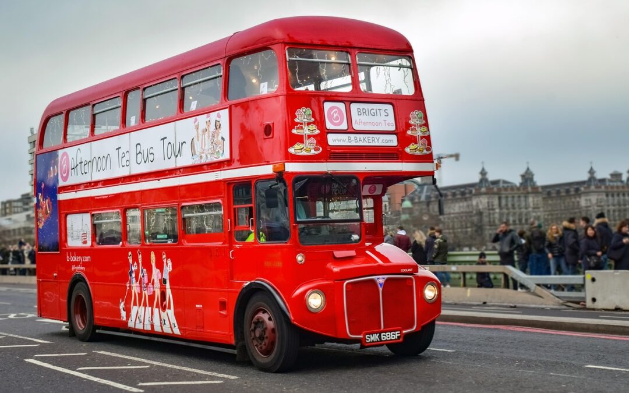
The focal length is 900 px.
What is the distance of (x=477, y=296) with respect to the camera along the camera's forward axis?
21891 millimetres

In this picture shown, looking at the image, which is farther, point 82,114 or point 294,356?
point 82,114

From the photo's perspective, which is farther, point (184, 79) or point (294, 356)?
point (184, 79)

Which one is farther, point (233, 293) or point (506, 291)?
point (506, 291)

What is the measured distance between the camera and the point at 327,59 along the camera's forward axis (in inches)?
431

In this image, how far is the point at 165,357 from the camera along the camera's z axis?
12609 mm

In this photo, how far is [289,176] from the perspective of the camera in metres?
10.4

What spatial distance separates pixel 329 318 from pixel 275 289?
0.75 m

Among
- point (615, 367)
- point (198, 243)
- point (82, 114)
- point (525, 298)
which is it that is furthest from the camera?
point (525, 298)

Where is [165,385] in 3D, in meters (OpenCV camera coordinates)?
(-1.63, 2.06, 9.83)

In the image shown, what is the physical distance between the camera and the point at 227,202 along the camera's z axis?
11508 millimetres

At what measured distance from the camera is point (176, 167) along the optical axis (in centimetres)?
1267

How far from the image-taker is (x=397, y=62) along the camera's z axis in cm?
1157

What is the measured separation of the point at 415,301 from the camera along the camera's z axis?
10.7 meters

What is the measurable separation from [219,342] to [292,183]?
99.2 inches

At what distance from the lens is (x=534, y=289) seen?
792 inches

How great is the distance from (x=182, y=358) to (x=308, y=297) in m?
3.06

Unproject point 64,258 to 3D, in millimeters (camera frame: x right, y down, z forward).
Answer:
(-4509, 1126, 16234)

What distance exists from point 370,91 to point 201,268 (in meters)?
3.35

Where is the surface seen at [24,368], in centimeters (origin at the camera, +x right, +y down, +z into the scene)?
(-375, 223, 1162)

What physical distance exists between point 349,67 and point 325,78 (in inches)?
16.6

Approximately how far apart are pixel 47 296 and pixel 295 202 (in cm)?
825

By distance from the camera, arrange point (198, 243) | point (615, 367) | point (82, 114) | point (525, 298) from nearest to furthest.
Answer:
1. point (615, 367)
2. point (198, 243)
3. point (82, 114)
4. point (525, 298)
